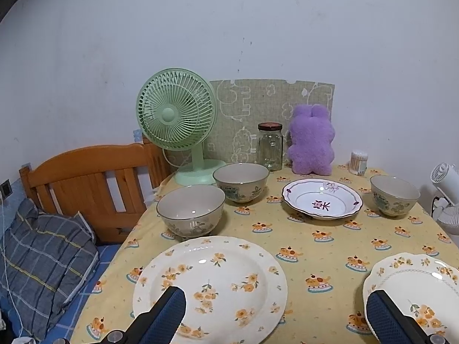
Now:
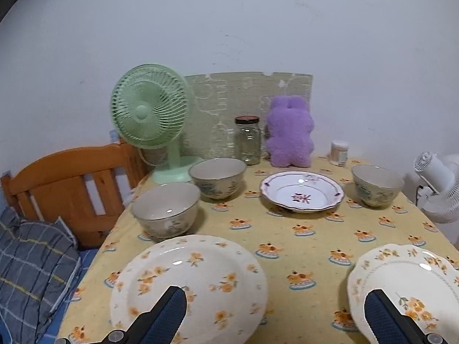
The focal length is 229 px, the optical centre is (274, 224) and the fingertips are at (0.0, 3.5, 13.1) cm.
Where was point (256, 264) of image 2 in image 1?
[277, 267]
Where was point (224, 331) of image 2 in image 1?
[245, 327]
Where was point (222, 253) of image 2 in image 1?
[245, 254]
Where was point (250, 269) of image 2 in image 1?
[271, 270]
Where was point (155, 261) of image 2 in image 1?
[179, 259]
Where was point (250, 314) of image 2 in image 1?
[270, 312]
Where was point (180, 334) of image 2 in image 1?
[201, 329]
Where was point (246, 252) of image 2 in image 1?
[268, 255]
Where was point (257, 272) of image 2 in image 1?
[278, 274]
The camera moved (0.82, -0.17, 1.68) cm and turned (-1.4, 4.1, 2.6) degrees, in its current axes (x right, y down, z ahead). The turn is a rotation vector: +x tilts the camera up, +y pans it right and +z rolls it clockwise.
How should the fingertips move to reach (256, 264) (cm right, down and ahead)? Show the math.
In image 1: (277, 267)
Lens distortion: small
With the camera's turn undone = (277, 267) rotated by (1.4, -4.1, -2.6) degrees = (262, 261)
Disparity in x = 262 - 256 = 6 px, too small to triangulate
Depth by eye ~ 29.5 cm
Right of the camera ~ -2.4 cm
Down from the camera ~ 5.3 cm
Offset = (right, down, depth) - fingertips = (-2.4, 5.3, 29.5) - (0.0, 3.5, 13.1) = (-2.4, 1.8, 16.4) cm
Would closing now pinch that exact spot? no
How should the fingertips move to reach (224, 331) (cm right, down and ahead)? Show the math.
In image 1: (245, 327)
Lens distortion: too large to triangulate
Depth by eye ~ 21.8 cm
Right of the camera ~ -5.3 cm
Down from the camera ~ 11.2 cm
Offset = (right, down, depth) - fingertips = (-5.3, 11.2, 21.8) - (0.0, 3.5, 13.1) = (-5.3, 7.7, 8.7) cm
Would closing now pinch that exact spot? no
